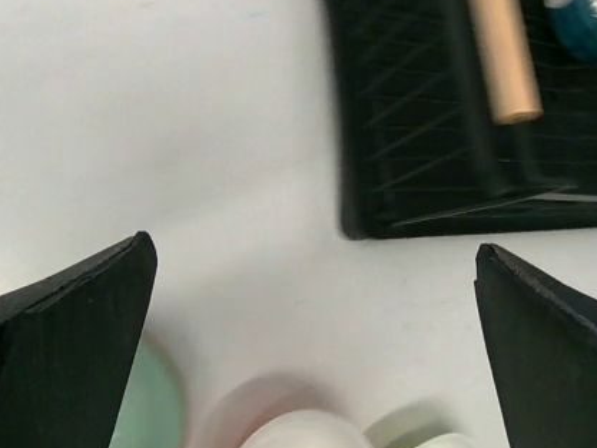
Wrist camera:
Operator: Where's the wooden handle relative to the claw, left or right? Reply in plain English.
Robot: To grasp the wooden handle, the jaws have to slide right.
Operator: How deep is the wooden handle relative to the fingertips, in the gripper's pointing direction (centimeters)? Reply in plain English.
Robot: Counting only the direction the gripper points, the wooden handle is ahead of the jaw tips by 14.4 centimetres.
